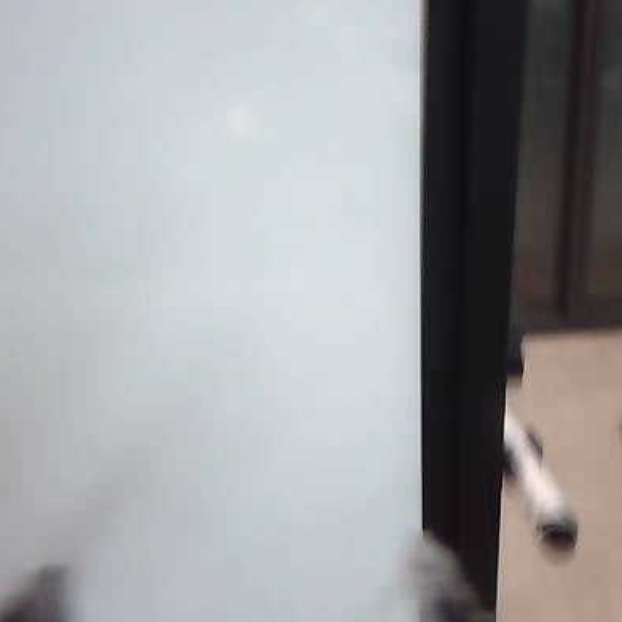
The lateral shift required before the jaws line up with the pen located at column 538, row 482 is 4.2 inches to the right.
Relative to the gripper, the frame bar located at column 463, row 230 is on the right.
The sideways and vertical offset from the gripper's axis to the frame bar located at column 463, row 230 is 2.6 inches to the right and 2.1 inches down.
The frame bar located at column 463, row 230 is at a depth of 11.8 inches.
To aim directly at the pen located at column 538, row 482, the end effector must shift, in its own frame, down.
